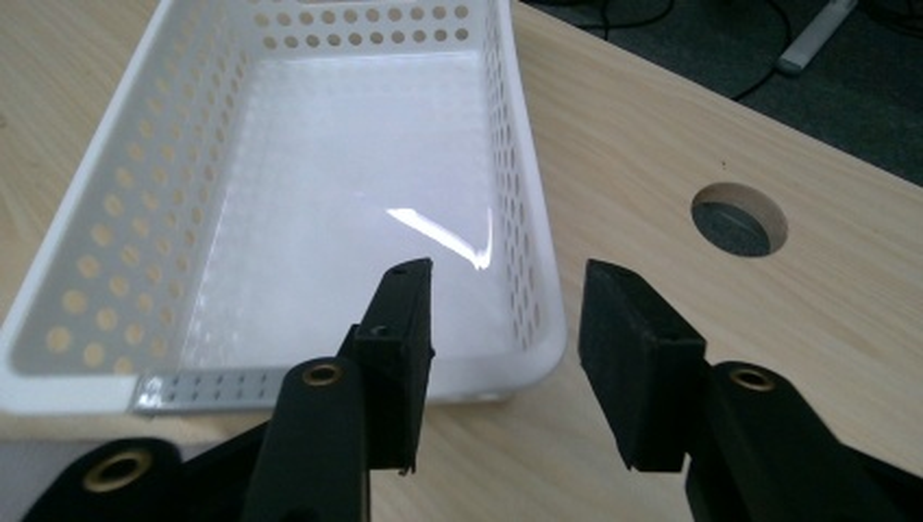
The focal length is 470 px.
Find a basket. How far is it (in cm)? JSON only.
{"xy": [118, 218], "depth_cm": 19.5}
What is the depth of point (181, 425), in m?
0.204
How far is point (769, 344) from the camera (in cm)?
21.6
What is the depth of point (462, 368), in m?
0.146
